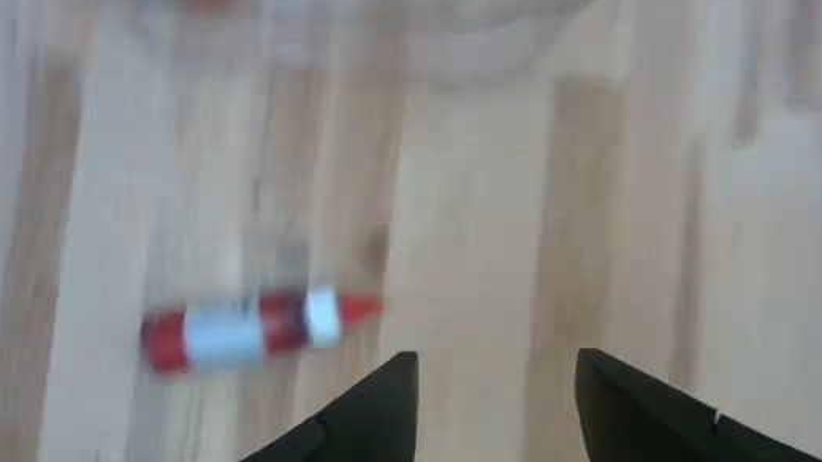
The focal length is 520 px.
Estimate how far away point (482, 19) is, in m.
0.308
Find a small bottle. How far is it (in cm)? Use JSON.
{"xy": [216, 334], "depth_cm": 25.5}
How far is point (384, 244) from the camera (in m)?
0.298
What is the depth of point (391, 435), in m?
0.079
